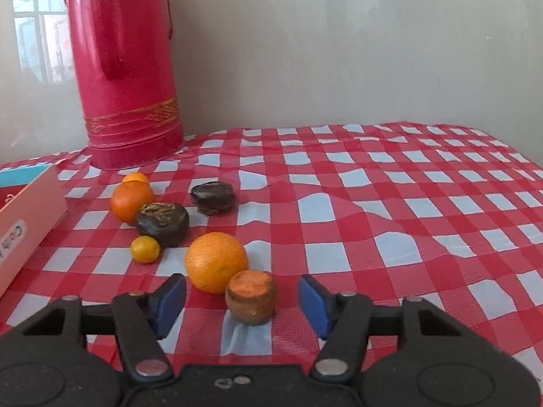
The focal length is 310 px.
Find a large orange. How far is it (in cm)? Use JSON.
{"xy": [216, 262], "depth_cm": 17.5}
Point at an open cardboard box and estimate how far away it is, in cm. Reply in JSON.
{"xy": [0, 233], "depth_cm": 19.1}
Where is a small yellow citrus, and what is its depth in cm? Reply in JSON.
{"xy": [146, 250], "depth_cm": 21.5}
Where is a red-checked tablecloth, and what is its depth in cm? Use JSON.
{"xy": [414, 217], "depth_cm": 24.1}
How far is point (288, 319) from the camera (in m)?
0.168
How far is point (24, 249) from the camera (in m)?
0.223
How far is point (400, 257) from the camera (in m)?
0.199
